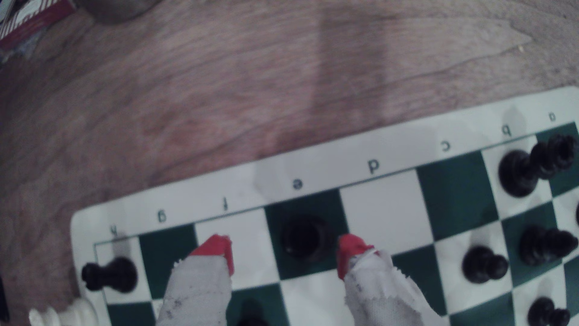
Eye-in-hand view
the spot at pixel (21, 92) z-depth (cm) = 23.6
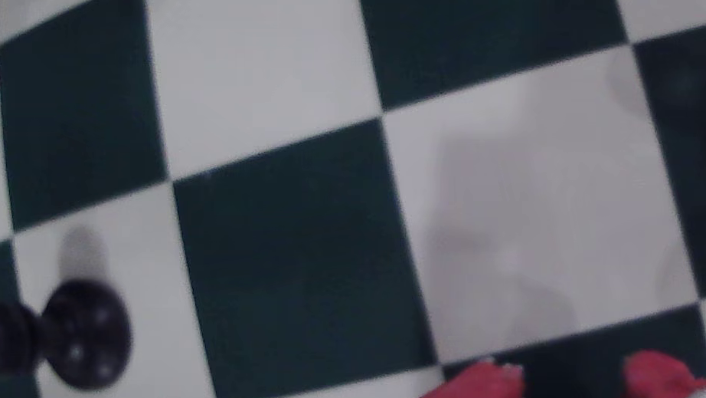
the spot at pixel (21, 340) z-depth (cm) = 13.0
